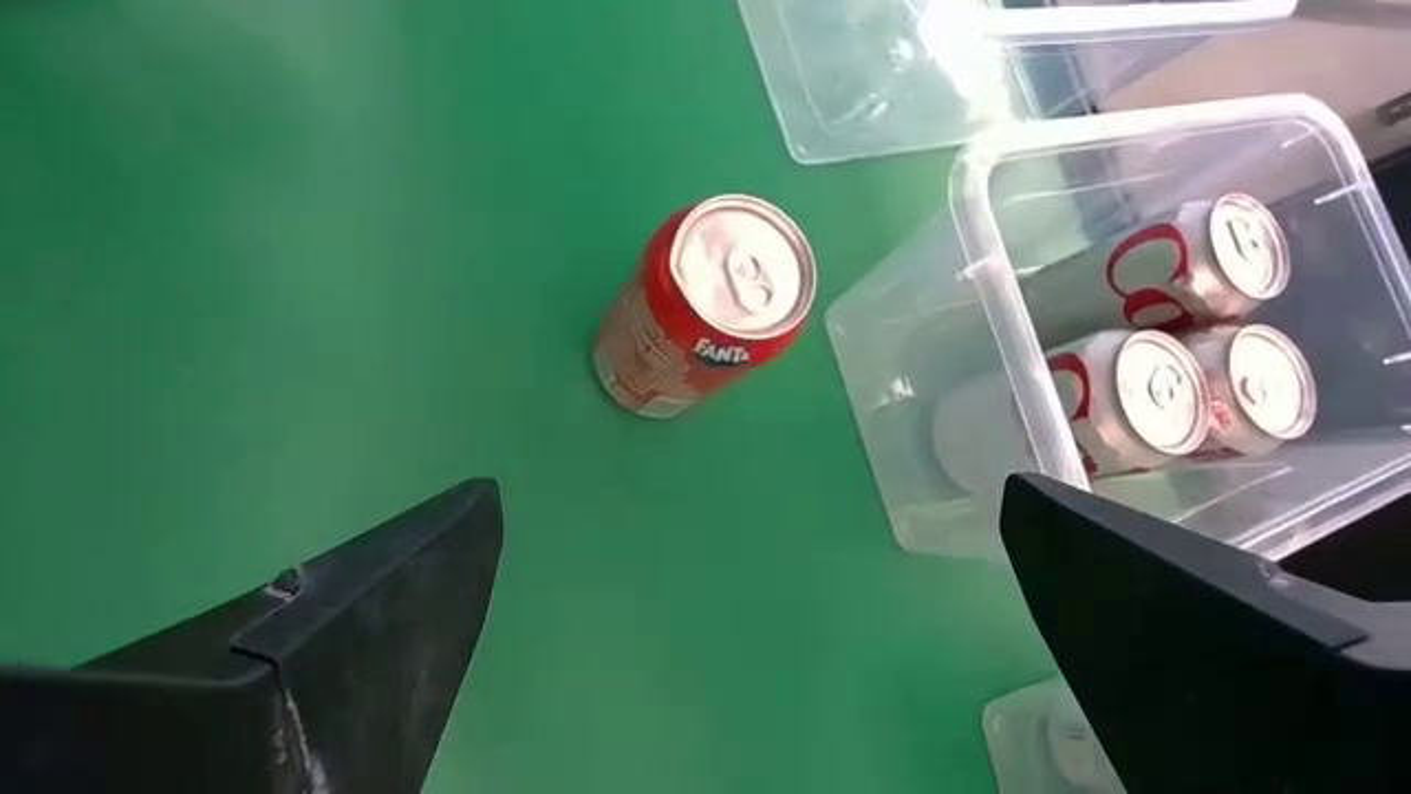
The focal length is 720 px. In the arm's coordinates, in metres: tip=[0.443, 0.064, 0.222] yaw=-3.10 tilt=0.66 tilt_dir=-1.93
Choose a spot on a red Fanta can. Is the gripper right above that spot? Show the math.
Red Fanta can: pixel (706, 309)
Spot straight below the gripper: (576, 554)
Gap right in the image ~ 0.026 m
Gap up in the image ~ 0.081 m
Image right, in the arm's axes = (cos(yaw), sin(yaw)) = (cos(-3.10), sin(-3.10)) = (-0.999, -0.042)
Image up, in the arm's axes = (-sin(yaw), cos(yaw)) = (0.042, -0.999)
Move = gap right * image right + gap up * image up = 0.026 * (-0.999, -0.042) + 0.081 * (0.042, -0.999) = (-0.023, -0.082) m
New position = tip + move = (0.443, 0.064) + (-0.023, -0.082) = (0.420, -0.018) m
Distance to move = sqrt((-0.023)**2 + (-0.082)**2) = 0.085 m
Lined up (within 0.02 m)? 0.085 >= 0.02, so no
